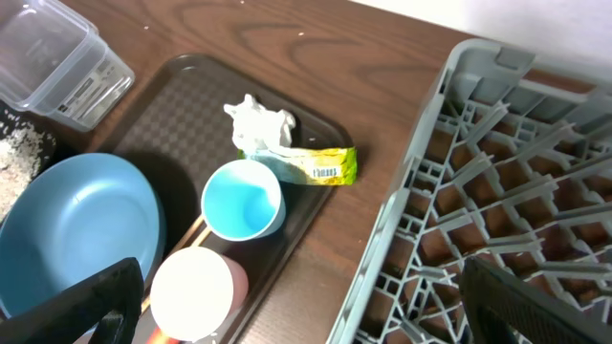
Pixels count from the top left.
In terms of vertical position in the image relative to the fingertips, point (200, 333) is further down.
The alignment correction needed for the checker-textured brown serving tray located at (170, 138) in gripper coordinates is 18 centimeters to the left and 6 centimeters down.
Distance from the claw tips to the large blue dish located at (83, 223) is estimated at 42 centimeters.
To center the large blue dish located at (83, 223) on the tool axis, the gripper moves 29 centimeters to the left and 16 centimeters down.
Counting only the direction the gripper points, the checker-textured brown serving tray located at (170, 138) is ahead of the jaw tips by 33 centimeters.
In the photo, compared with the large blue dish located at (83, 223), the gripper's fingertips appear lower.
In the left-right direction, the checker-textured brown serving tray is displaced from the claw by 18 centimeters to the left.
